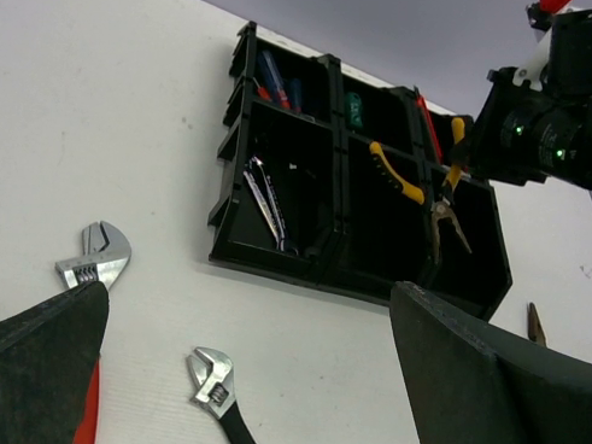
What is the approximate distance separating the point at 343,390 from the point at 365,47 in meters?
0.521

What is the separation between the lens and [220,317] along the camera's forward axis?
1.492 feet

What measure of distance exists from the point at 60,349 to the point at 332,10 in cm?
68.5

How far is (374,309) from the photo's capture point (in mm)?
553

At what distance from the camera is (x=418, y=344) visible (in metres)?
0.124

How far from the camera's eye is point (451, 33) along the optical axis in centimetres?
72.9

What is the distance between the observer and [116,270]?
41.6 centimetres

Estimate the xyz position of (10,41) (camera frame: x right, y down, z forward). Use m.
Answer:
(-0.307, -0.194, 0.490)

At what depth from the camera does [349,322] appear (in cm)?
52.6

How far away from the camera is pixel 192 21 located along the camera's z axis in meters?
0.645

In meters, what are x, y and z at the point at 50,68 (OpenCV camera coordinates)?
(-0.268, -0.167, 0.499)

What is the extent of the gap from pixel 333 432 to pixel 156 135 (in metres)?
0.366

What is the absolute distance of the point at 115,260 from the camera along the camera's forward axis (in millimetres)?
418

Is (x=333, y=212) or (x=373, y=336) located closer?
(x=333, y=212)

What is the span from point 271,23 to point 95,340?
0.666 metres

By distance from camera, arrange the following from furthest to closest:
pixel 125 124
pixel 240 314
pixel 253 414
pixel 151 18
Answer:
pixel 151 18, pixel 125 124, pixel 240 314, pixel 253 414

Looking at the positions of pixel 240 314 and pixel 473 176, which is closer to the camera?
pixel 240 314

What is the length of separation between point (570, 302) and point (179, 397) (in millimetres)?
632

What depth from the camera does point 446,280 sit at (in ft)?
2.053

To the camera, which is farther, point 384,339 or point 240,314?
point 384,339

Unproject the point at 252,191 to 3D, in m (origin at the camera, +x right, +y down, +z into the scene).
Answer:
(-0.050, -0.035, 0.540)

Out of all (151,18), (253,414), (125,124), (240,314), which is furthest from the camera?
(151,18)

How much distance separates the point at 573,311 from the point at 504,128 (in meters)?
0.463
